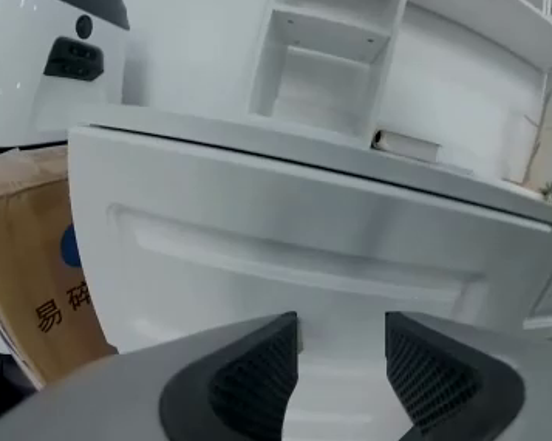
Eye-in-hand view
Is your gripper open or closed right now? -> It's open.
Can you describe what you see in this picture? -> I see a white drawer-like front beneath a white top with open shelving above it, a cardboard box with Chinese characters and part of a white appliance on the left, and dark gripper fingers at the bottom.
Where along the depth axis is the spot at pixel column 139, row 116, counting from the camera? (in mm) Answer in a sentence. -> Along the camera's viewing axis, the spot at pixel column 139, row 116 is 154 mm out.
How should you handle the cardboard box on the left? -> I should move it gently and keep it from being dropped or knocked, since its label marks it as fragile.
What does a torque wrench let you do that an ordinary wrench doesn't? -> It lets you tighten a bolt to a specific, set torque.
what is distance of the spot at pixel column 325, row 30 to the camera
(in mm) Answer in a sentence. -> The image puts the spot at pixel column 325, row 30 at a depth of 423 mm.
Depth reading at the spot at pixel column 456, row 143? (in mm) Answer in a sentence. -> The estimated depth of the spot at pixel column 456, row 143 from the camera is 592 mm.
Which lies at the greater depth: the wide white flat-fronted desk drawer near column 305, row 249 or the spot at pixel column 500, row 62? Answer in a sentence. -> When the wide white flat-fronted desk drawer near column 305, row 249 and the spot at pixel column 500, row 62 are compared by camera distance, the farther is the spot at pixel column 500, row 62.
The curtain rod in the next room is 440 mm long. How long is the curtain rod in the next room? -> 440 mm
